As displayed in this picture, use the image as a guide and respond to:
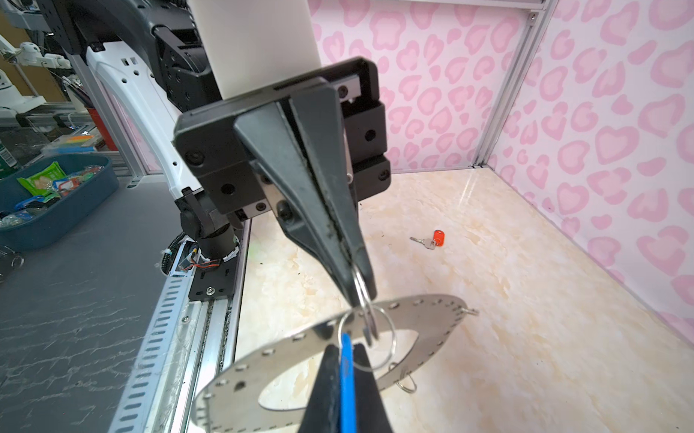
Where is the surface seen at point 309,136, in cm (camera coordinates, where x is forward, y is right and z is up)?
(9.4, -1.4, 2.8)

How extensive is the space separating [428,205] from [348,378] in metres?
0.609

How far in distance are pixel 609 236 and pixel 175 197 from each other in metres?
0.822

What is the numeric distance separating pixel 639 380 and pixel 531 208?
0.377 meters

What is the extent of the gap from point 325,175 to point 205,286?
433 mm

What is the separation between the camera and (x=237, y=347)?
36.9 cm

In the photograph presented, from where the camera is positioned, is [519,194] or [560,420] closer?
[560,420]

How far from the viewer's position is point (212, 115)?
10.7 centimetres

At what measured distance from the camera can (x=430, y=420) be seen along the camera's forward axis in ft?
1.051

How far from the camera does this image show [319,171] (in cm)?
8.8

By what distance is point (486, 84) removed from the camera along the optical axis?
72.4 centimetres

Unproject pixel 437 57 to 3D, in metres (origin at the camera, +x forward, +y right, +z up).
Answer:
(0.660, 0.236, 0.390)

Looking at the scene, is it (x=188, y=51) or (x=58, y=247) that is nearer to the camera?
(x=188, y=51)

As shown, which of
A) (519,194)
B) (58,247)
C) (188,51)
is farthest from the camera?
(519,194)

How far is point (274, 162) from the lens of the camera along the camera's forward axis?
9.1 centimetres

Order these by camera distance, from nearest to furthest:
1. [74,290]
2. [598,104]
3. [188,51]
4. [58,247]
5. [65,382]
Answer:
[188,51], [65,382], [74,290], [58,247], [598,104]

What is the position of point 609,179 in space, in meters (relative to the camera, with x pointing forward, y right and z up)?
(0.529, 0.543, 0.071)

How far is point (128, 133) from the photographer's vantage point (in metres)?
0.613

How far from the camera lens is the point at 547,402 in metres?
0.342

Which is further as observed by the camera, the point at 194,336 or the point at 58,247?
the point at 58,247

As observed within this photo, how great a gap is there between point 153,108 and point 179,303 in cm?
28.2

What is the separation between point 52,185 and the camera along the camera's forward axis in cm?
56.0

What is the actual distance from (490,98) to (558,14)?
0.674ft
